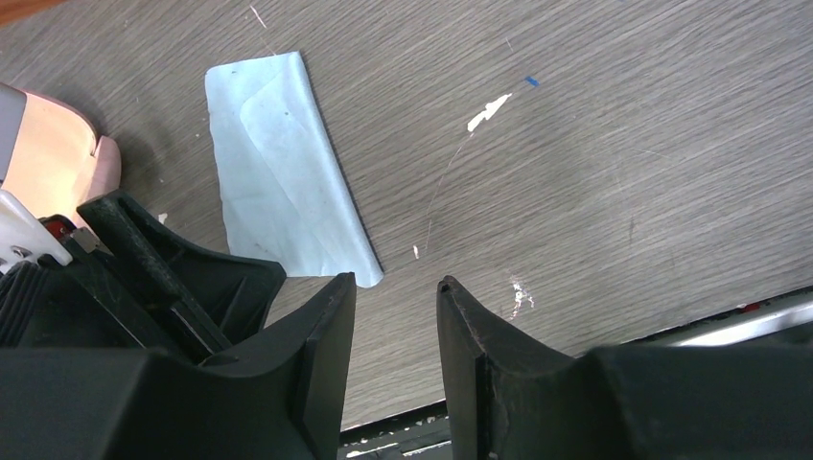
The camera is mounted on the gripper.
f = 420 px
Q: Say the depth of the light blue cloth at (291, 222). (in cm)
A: Looking through the camera, the light blue cloth at (291, 222) is about 26.8 cm away.
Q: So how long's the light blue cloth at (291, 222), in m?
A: Taking its longest dimension, the light blue cloth at (291, 222) measures about 0.142 m.
